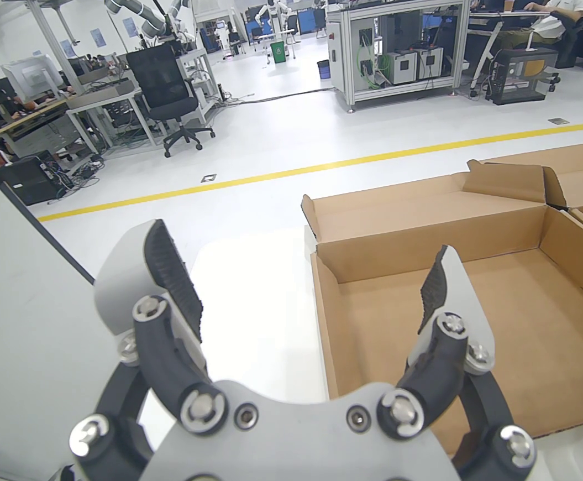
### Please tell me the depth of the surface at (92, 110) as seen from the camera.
3.166 m

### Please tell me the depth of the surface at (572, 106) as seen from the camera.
2.099 m

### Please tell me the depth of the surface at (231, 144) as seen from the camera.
2.768 m

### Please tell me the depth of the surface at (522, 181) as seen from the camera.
0.359 m

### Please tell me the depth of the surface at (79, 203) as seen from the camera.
2.448 m

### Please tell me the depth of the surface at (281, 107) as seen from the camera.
3.378 m

